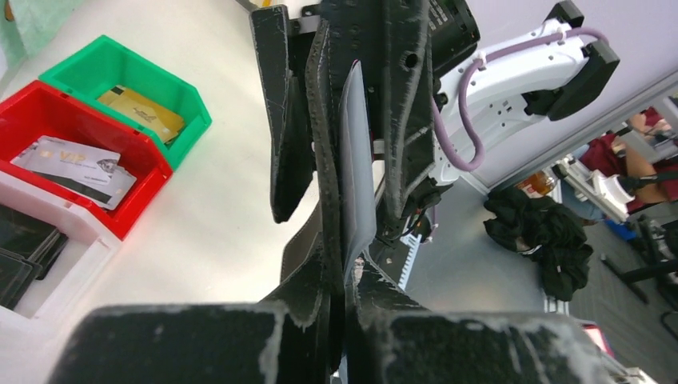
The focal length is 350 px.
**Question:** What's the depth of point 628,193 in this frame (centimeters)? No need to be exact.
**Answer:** 131 centimeters

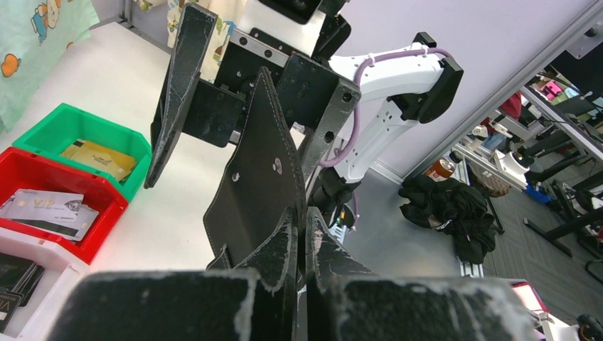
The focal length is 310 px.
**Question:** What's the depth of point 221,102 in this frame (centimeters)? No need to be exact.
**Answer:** 24 centimeters

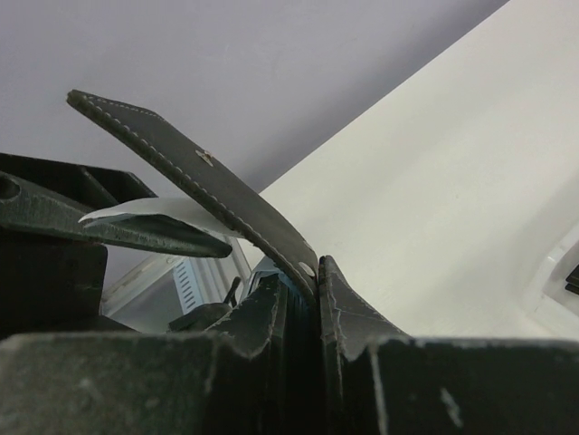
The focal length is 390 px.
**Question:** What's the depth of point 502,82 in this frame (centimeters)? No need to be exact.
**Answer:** 54 centimeters

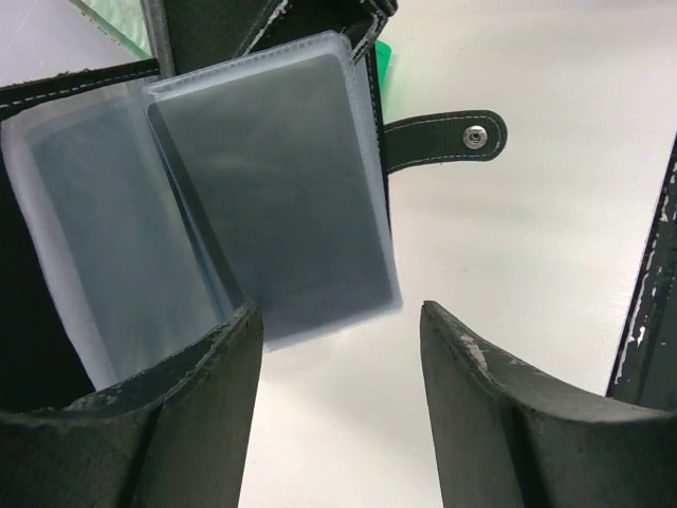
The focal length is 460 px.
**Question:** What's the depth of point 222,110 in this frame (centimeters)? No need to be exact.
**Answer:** 12 centimeters

